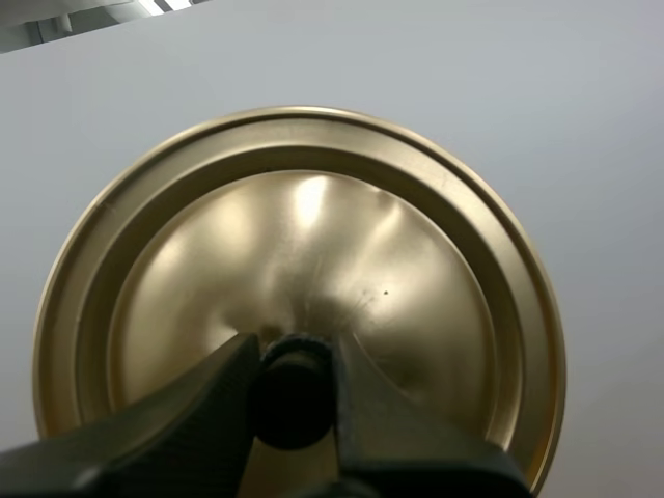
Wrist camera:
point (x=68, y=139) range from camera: 45.3 centimetres.
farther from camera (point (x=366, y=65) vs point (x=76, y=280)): Point (x=366, y=65).
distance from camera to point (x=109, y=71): 45.3 centimetres.
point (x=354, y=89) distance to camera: 44.5 centimetres.
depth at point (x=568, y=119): 43.9 centimetres.
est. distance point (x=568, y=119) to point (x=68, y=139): 55.8 centimetres.
